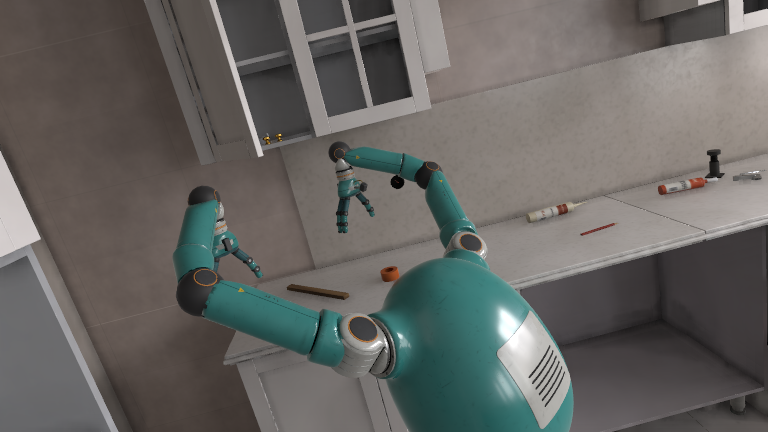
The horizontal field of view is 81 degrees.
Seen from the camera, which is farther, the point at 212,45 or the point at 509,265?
the point at 509,265

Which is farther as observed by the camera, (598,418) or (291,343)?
(598,418)

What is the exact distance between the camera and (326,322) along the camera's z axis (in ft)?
2.876

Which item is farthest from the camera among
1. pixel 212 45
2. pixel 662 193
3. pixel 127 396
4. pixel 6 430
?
pixel 127 396

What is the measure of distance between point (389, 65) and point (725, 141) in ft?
5.426

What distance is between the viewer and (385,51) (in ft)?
6.248

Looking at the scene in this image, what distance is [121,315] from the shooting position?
209.2 centimetres

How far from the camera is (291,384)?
61.95 inches

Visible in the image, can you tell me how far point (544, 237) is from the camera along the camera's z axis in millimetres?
1827

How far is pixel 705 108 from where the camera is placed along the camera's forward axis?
209.4cm

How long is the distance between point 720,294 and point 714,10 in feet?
3.760

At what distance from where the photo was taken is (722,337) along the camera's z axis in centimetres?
194.4

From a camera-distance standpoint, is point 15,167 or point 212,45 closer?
point 212,45

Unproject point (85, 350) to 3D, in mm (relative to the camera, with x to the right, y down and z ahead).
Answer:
(-1372, 618, 2055)

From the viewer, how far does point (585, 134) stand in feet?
6.796

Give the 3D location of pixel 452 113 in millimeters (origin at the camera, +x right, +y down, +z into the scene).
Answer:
(305, -457, 1993)

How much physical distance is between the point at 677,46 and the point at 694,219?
871 millimetres

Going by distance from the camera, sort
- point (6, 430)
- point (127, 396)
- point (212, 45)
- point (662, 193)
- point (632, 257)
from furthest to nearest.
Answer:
1. point (127, 396)
2. point (662, 193)
3. point (632, 257)
4. point (212, 45)
5. point (6, 430)

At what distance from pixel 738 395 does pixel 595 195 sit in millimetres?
976

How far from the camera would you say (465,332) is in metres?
0.897

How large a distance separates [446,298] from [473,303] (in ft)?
0.187

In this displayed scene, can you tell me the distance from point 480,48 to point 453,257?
1.173m

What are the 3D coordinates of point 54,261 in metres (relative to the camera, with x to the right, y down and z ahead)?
(-1.477, 0.204, 2.003)
